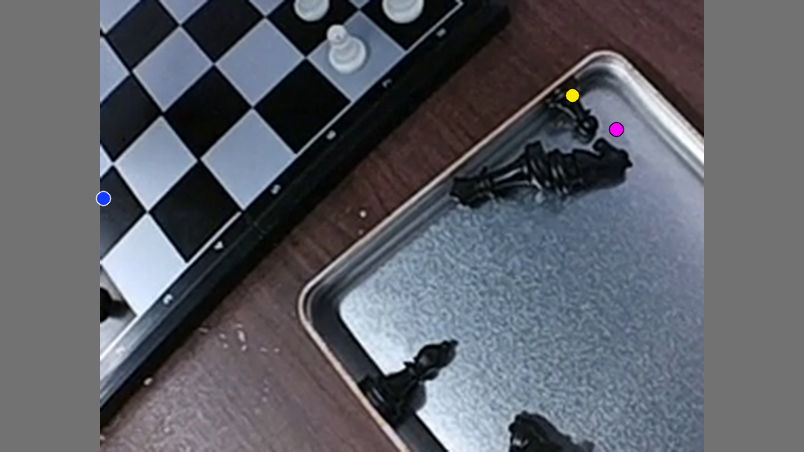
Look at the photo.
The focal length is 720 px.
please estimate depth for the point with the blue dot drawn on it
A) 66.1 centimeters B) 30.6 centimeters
B
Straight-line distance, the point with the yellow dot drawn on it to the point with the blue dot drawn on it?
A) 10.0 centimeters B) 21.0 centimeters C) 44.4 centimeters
B
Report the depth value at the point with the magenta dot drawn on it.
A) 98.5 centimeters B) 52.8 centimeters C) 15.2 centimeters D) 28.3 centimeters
D
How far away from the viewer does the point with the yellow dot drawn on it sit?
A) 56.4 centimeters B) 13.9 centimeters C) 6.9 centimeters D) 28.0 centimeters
D
